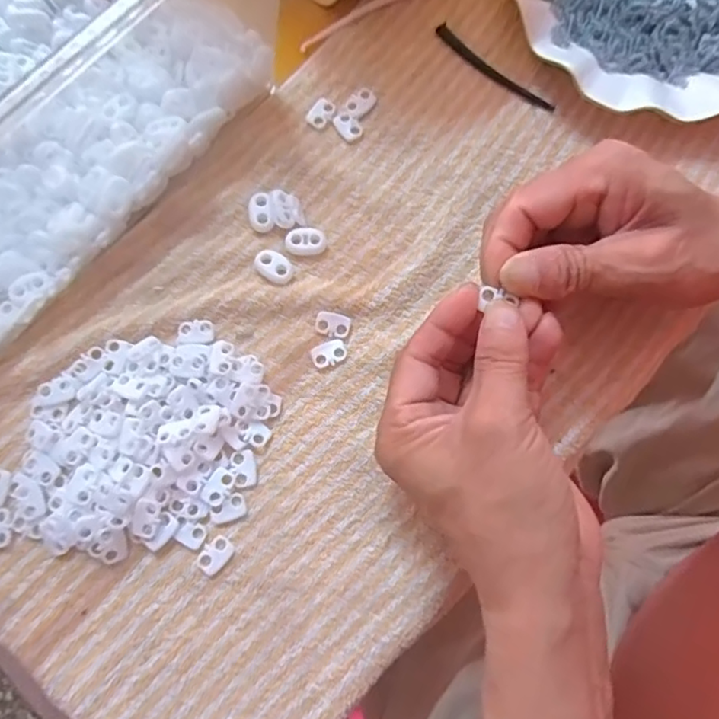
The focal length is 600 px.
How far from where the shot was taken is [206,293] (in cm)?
32.0

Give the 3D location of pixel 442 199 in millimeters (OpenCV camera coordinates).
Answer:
(47, -91, 339)

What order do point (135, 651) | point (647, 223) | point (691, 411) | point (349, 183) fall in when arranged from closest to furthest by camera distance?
point (647, 223)
point (135, 651)
point (349, 183)
point (691, 411)

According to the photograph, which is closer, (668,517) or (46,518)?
(46,518)

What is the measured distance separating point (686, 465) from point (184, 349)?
1.063ft

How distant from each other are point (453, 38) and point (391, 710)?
40.7cm

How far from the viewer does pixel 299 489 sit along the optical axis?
0.989 feet

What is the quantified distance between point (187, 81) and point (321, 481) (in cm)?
22.9

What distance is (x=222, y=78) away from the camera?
310 millimetres

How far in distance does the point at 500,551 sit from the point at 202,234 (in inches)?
8.85

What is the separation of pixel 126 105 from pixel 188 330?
5.06 inches

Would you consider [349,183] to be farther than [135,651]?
Yes

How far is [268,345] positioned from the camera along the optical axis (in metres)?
0.317

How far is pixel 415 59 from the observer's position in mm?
360

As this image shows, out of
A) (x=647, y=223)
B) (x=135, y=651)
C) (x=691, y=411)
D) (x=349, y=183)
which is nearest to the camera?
(x=647, y=223)

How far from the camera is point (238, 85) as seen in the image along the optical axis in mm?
313

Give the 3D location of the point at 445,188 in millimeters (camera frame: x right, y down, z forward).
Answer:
(49, -98, 341)

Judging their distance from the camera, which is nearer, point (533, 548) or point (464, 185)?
point (533, 548)

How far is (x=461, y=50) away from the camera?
0.361 metres

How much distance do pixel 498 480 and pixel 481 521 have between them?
1.7cm

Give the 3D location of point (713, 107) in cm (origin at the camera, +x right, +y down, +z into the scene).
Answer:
(19.9, -14.2, 33.9)

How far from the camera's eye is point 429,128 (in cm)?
34.8

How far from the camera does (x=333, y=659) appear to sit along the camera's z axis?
0.284 m
